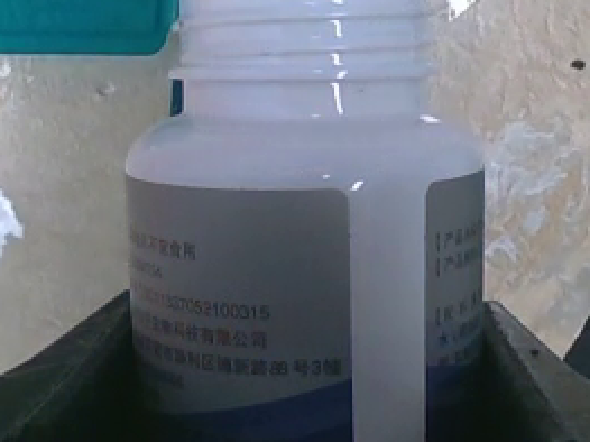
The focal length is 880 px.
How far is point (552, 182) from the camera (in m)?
0.211
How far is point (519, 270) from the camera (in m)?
0.215
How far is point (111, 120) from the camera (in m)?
0.186
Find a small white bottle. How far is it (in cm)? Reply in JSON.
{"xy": [306, 212], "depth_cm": 10.1}
